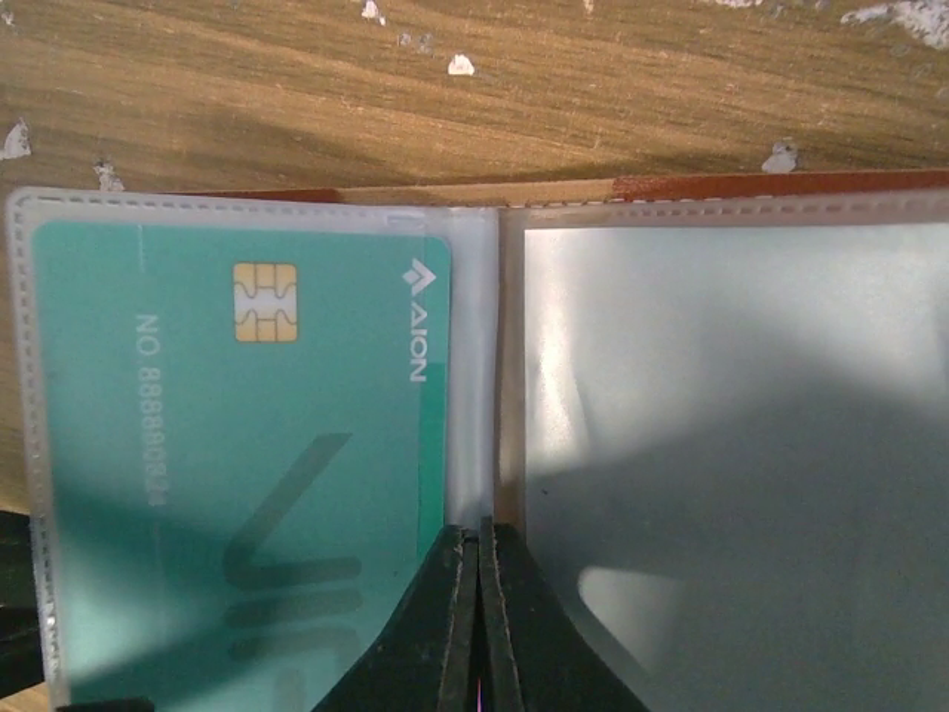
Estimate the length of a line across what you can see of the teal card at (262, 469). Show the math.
True size ~ 5.5 cm
Edges: (51, 464), (442, 474)
Apparent size = sqrt((442 - 51)**2 + (474 - 464)**2) = 391 px
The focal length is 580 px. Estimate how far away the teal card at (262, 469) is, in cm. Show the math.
Distance = focal length * true size / apparent size = 580 * 5.5 / 391 = 8.2 cm
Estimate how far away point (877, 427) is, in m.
0.08
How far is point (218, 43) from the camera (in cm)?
10.0
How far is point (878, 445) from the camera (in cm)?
7.7
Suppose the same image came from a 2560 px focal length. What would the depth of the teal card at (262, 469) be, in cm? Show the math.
Distance = focal length * true size / apparent size = 2560 * 5.5 / 391 = 36.0 cm
